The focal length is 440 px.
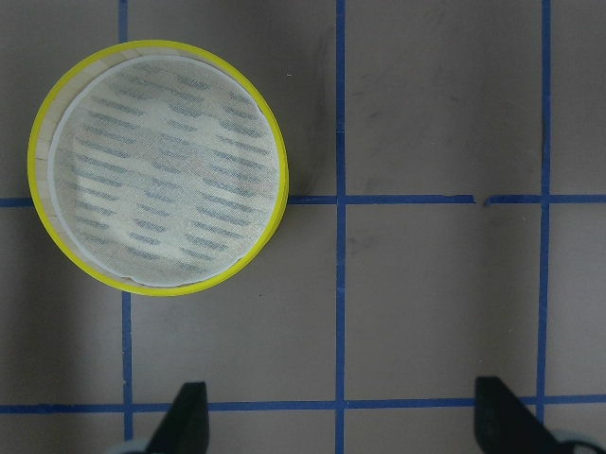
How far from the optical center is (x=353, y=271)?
1.658 feet

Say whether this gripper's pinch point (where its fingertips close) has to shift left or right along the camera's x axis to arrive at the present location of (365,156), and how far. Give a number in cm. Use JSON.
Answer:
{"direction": "right", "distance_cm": 5.5}

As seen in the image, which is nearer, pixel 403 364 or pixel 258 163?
pixel 258 163

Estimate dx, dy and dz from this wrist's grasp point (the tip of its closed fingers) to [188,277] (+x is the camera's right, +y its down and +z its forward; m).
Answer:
(-0.122, -0.010, 0.249)

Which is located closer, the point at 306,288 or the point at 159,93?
the point at 159,93

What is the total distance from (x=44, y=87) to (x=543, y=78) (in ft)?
1.85

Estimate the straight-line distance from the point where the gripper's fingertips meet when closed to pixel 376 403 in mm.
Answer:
390

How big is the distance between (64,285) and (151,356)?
0.13 metres

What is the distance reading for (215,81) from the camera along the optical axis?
40.2 cm

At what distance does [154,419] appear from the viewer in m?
0.51

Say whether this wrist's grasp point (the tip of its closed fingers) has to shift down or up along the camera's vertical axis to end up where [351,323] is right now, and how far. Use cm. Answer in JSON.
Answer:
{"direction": "down", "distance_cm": 5.5}

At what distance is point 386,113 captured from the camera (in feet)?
1.64

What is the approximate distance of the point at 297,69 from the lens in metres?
0.49

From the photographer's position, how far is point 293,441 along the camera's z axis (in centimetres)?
51.2

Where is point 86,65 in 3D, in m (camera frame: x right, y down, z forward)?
(-0.186, -0.133, 0.366)

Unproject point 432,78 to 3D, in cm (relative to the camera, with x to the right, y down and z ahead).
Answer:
(14.1, -16.7, 49.8)

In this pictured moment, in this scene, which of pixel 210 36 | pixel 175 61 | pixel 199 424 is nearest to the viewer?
pixel 199 424

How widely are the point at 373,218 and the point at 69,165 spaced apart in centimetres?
31.5

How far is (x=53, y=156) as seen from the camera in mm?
392

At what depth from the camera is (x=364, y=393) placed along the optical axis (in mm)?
512

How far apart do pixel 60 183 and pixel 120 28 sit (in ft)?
0.66

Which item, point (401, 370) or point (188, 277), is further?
point (401, 370)

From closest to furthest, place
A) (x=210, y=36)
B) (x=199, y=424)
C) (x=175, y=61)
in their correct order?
(x=199, y=424) → (x=175, y=61) → (x=210, y=36)

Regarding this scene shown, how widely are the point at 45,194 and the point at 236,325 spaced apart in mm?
238

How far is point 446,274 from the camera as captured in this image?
50.9 cm

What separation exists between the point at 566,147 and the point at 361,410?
39.0 centimetres

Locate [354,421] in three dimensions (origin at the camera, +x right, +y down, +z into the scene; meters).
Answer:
(0.054, 0.232, 0.513)
